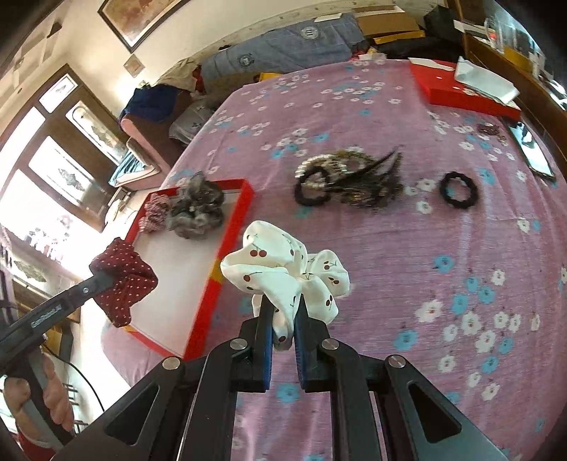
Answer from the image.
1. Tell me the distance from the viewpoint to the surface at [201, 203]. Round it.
0.29 m
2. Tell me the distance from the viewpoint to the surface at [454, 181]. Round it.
0.20 m
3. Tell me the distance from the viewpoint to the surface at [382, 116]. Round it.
0.30 m
